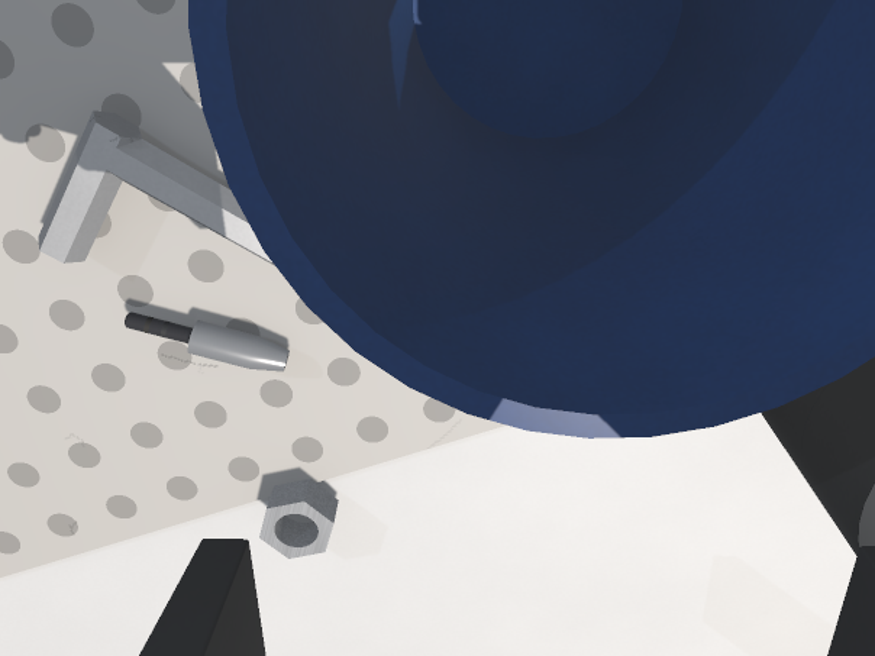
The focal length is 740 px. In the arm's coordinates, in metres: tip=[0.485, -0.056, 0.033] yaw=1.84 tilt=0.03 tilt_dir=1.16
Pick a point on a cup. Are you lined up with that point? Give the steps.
Cup: at (583, 173)
Where the gripper would land: (505, 318)
Offset right in the image ≈ 0.011 m
Offset up in the image ≈ 0.039 m
Image right, in the arm's axes = (cos(yaw), sin(yaw)) = (cos(1.84), sin(1.84)) = (-0.266, 0.964)
Image up, in the arm's axes = (-sin(yaw), cos(yaw)) = (-0.964, -0.266)
Move = offset right × image right + offset up × image up = 0.011 × (-0.266, 0.964) + 0.039 × (-0.964, -0.266) = (-0.041, 0.000) m
Target = tip + move = (0.485, -0.056) + (-0.041, 0.000) = (0.444, -0.056) m
Length of the move = √((-0.041)² + 0.000²) = 0.041 m
Lined up (within 0.02 m)? 0.041 ≥ 0.02, so no
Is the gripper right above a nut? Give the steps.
Nut: at (296, 532)
Where the gripper would land: (505, 318)
Offset right in the image ≈ -0.050 m
Offset up in the image ≈ -0.057 m
Image right, in the arm's axes = (cos(yaw), sin(yaw)) = (cos(1.84), sin(1.84)) = (-0.266, 0.964)
Image up, in the arm's axes = (-sin(yaw), cos(yaw)) = (-0.964, -0.266)
Move = offset right × image right + offset up × image up = -0.050 × (-0.266, 0.964) + (-0.057) × (-0.964, -0.266) = (0.068, -0.033) m
Target = tip + move = (0.485, -0.056) + (0.068, -0.033) = (0.553, -0.089) m
Length of the move = √(0.068² + (-0.033)²) = 0.076 m
Lined up (within 0.02 m)? 0.076 ≥ 0.02, so no
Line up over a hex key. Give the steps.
Hex key: at (145, 168)
Where the gripper would land: (505, 318)
Offset right in the image ≈ -0.068 m
Offset up in the image ≈ 0.035 m
Image right, in the arm's axes = (cos(yaw), sin(yaw)) = (cos(1.84), sin(1.84)) = (-0.266, 0.964)
Image up, in the arm's axes = (-sin(yaw), cos(yaw)) = (-0.964, -0.266)
Move = offset right × image right + offset up × image up = -0.068 × (-0.266, 0.964) + 0.035 × (-0.964, -0.266) = (-0.016, -0.075) m
Target = tip + move = (0.485, -0.056) + (-0.016, -0.075) = (0.469, -0.131) m
Length of the move = √((-0.016)² + (-0.075)²) = 0.077 m
Lined up to begin with (within 0.02 m)? 0.077 ≥ 0.02, so no
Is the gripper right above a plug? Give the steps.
Plug: at (216, 342)
Where the gripper would land: (505, 318)
Offset right in the image ≈ -0.061 m
Offset up in the image ≈ -0.002 m
Image right, in the arm's axes = (cos(yaw), sin(yaw)) = (cos(1.84), sin(1.84)) = (-0.266, 0.964)
Image up, in the arm's axes = (-sin(yaw), cos(yaw)) = (-0.964, -0.266)
Move = offset right × image right + offset up × image up = -0.061 × (-0.266, 0.964) + (-0.002) × (-0.964, -0.266) = (0.018, -0.058) m
Target = tip + move = (0.485, -0.056) + (0.018, -0.058) = (0.503, -0.114) m
Length of the move = √(0.018² + (-0.058)²) = 0.061 m
Lined up (within 0.02 m)? 0.061 ≥ 0.02, so no
